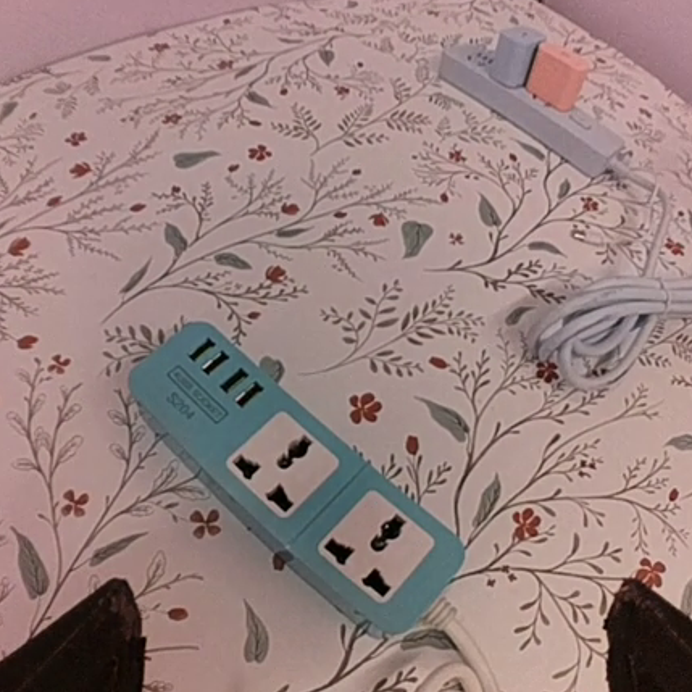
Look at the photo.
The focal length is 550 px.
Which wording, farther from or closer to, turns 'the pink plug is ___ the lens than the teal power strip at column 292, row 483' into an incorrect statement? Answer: Closer to
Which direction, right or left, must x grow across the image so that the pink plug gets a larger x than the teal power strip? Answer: Right
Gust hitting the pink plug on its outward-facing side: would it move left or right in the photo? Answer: Left
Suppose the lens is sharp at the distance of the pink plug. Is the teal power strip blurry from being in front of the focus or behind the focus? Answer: In front of the focus
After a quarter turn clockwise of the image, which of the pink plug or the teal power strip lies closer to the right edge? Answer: The pink plug
